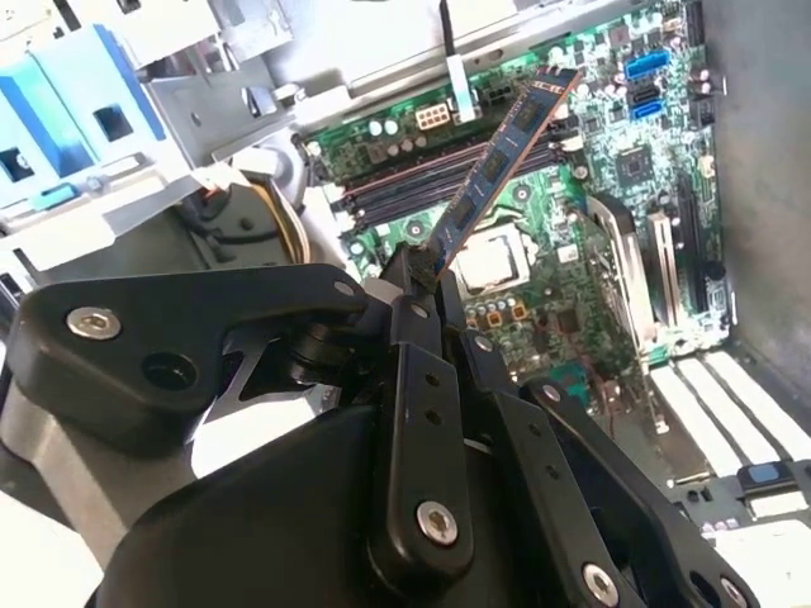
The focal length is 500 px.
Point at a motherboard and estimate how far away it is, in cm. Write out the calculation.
Position in the image: (587, 298)
Edge pixels: (499, 66), (628, 401)
Size in the image = sqrt((628 - 499)^2 + (401 - 66)^2) = 359 px
Real size ≈ 25.2 cm
Distance = focal length * real size / size in the image = 500 * 25.2 / 359 = 35.1 cm
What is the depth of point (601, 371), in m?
0.380
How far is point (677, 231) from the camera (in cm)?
33.0
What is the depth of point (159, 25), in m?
0.166
